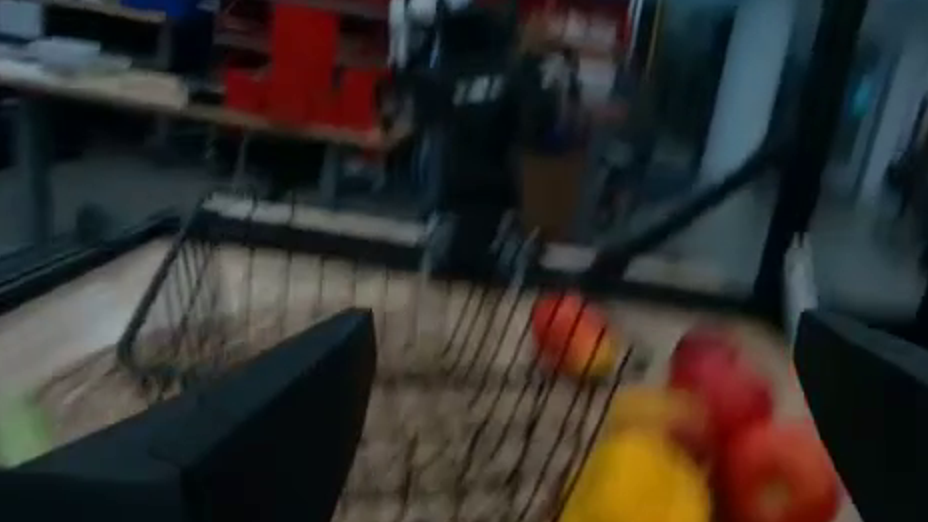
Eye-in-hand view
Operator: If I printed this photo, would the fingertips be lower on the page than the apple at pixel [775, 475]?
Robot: No.
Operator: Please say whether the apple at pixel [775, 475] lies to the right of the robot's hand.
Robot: Yes
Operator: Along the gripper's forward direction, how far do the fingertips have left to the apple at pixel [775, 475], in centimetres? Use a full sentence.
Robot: The fingertips would come level with the apple at pixel [775, 475] after a forward move of 21.0 cm.
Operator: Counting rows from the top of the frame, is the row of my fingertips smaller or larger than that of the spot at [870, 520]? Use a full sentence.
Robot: The row number is smaller for the fingertips.
